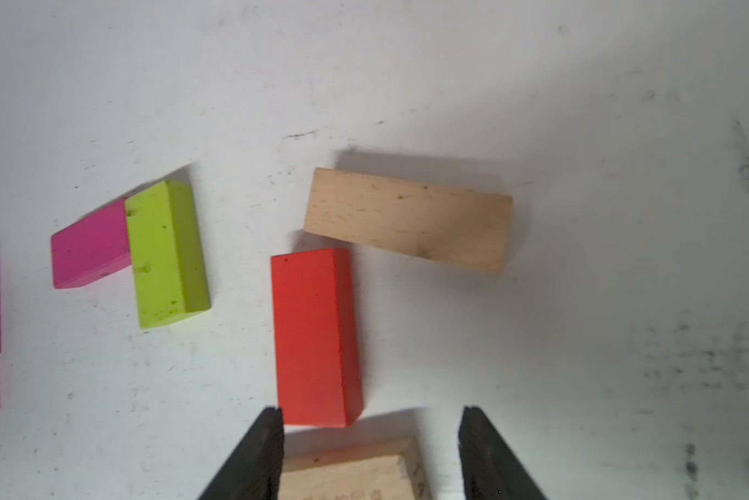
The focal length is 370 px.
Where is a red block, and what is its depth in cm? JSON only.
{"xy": [314, 339], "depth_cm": 13.9}
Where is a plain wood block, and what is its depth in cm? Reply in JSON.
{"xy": [407, 221], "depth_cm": 13.0}
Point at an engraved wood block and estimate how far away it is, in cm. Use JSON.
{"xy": [352, 498], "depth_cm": 12.7}
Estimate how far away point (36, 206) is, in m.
0.237
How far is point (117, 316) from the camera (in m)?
0.199
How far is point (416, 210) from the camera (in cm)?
12.9
